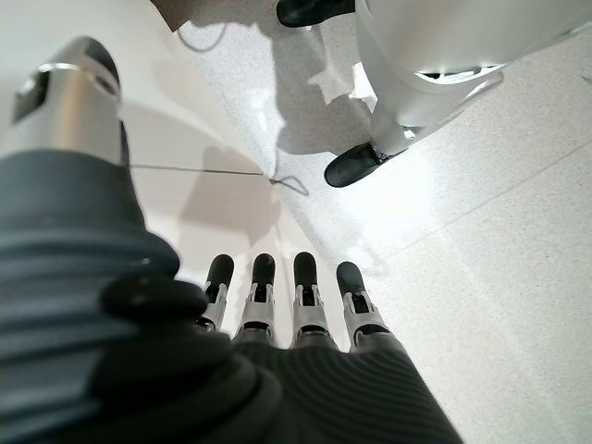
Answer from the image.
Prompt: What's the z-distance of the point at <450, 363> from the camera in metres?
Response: 0.613m

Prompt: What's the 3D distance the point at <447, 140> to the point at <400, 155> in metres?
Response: 0.091m

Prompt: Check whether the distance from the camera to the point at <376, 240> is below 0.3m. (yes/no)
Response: no

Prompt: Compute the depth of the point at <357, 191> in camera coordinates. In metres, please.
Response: 0.625m

